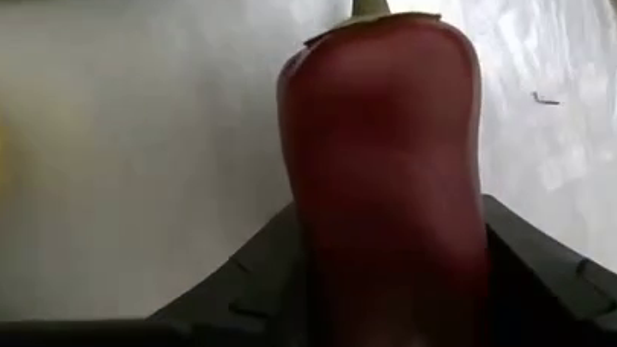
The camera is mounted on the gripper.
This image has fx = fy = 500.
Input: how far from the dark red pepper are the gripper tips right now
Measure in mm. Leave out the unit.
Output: 39
